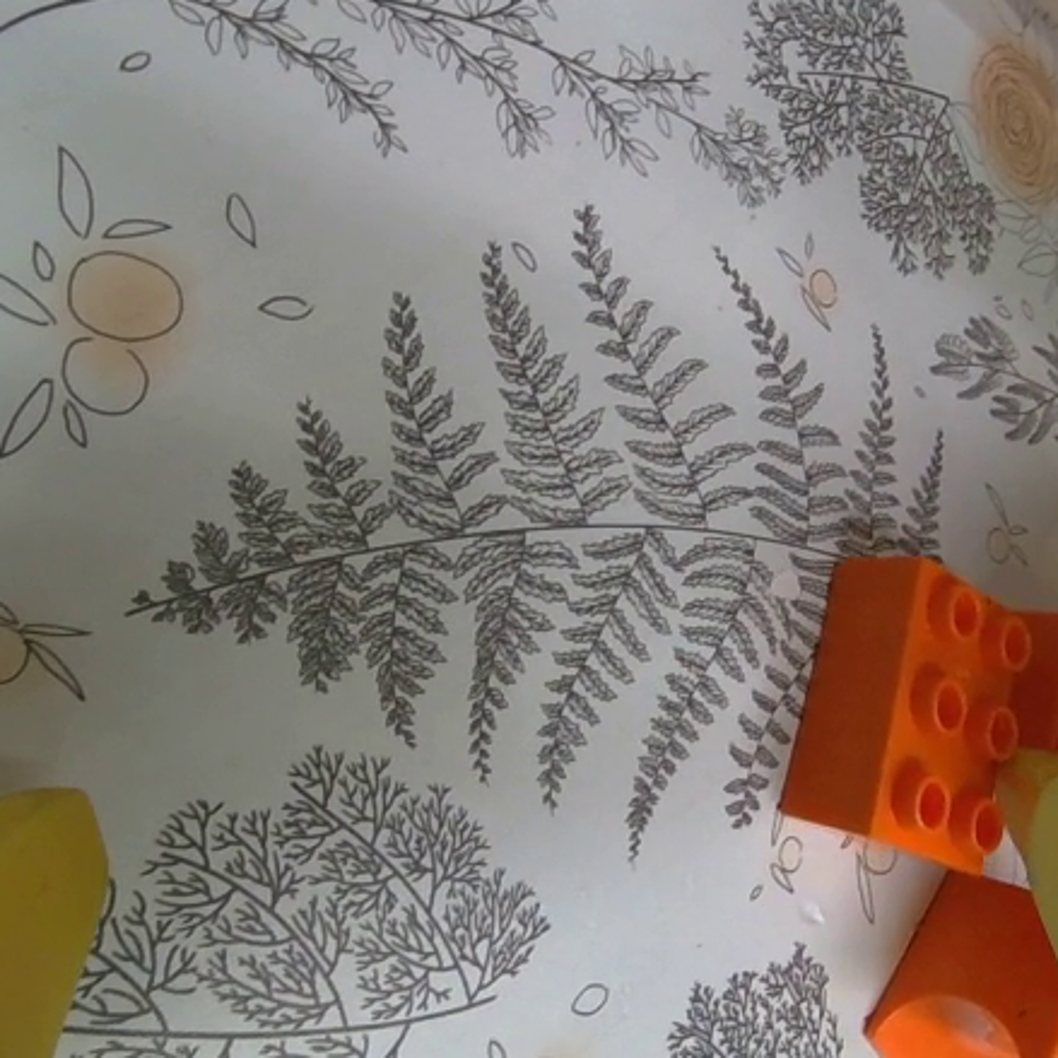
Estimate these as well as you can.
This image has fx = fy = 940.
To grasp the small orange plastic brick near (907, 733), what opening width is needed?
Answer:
4 cm
